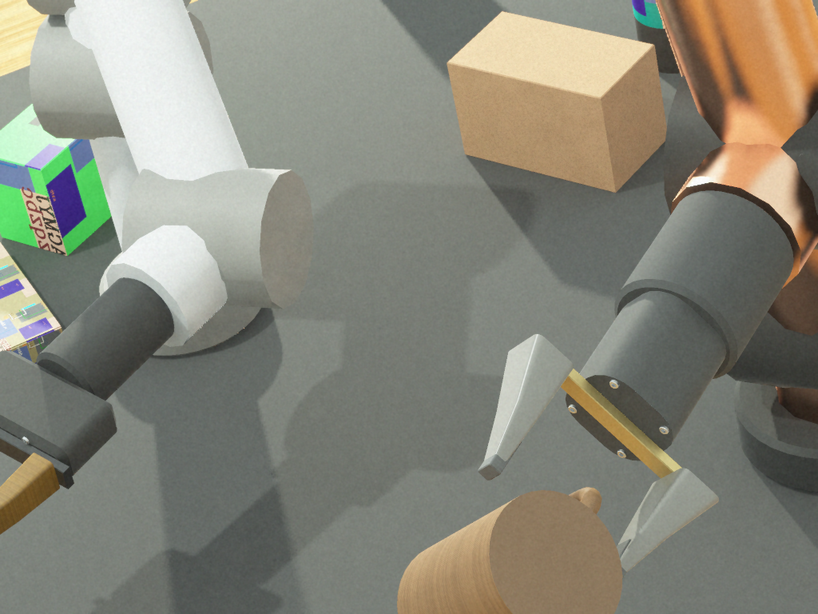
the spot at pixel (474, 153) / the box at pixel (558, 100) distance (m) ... 0.1
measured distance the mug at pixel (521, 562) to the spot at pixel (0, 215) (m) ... 0.9
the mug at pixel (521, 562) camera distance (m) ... 1.3
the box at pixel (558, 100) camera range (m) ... 2.0
